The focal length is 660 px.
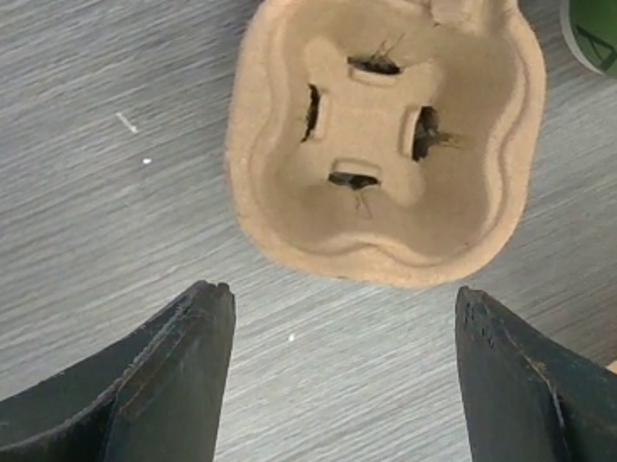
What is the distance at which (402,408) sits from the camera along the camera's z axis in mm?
321

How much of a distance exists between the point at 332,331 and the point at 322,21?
143 millimetres

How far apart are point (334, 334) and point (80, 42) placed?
0.167 meters

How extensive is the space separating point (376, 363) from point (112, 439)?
9.69 inches

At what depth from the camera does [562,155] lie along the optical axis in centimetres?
30.4

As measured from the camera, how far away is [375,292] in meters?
0.308

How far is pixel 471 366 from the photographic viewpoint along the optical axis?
12.9 cm

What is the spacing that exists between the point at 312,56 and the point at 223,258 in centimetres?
9.9

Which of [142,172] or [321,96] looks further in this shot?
[142,172]

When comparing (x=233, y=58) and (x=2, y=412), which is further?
(x=233, y=58)

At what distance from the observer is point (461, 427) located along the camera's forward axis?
0.327 m

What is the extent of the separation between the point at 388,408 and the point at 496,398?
8.71 inches

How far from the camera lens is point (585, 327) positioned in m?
0.323

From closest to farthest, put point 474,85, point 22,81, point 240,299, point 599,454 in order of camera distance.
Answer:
1. point 599,454
2. point 474,85
3. point 22,81
4. point 240,299

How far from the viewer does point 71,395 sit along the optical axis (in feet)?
0.287

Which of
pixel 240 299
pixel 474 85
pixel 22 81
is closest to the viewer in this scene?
pixel 474 85

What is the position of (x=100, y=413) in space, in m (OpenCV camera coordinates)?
(-0.024, 0.021, 0.080)

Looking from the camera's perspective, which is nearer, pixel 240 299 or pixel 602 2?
pixel 602 2

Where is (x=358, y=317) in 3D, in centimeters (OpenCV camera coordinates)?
(2.4, 4.0, 31.0)

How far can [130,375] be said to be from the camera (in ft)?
0.310

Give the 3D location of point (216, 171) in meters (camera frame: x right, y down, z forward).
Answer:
(-0.039, -0.026, 0.290)

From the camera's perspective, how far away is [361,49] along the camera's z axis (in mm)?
246

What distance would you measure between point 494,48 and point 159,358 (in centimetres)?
17.2
